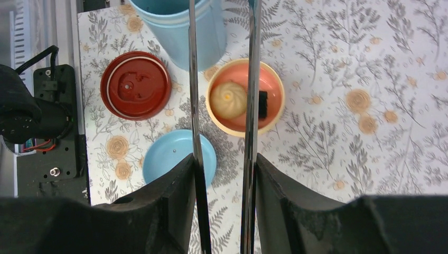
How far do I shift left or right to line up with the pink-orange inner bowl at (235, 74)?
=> 1.6 cm right
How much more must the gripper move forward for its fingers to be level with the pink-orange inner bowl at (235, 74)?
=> around 22.1 cm
